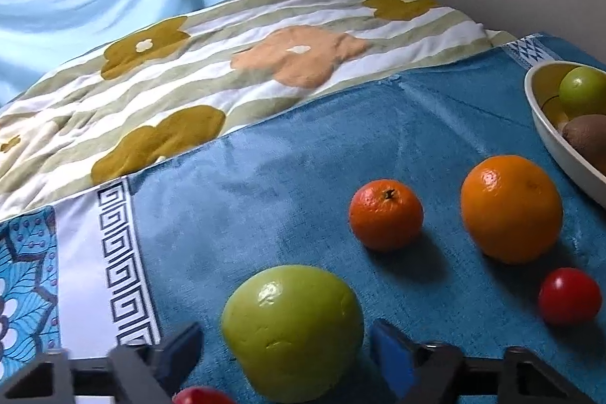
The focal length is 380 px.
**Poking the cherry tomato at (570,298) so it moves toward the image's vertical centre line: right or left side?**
Right

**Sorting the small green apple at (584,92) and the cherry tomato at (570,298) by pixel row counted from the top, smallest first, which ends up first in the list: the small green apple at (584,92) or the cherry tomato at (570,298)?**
The small green apple

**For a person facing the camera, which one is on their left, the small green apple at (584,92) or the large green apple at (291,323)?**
The small green apple

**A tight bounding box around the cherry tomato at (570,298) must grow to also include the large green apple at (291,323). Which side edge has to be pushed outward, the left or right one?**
Left

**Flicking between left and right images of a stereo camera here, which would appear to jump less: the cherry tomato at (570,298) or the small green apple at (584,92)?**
The small green apple

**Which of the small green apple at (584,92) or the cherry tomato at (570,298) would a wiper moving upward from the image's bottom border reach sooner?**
The cherry tomato

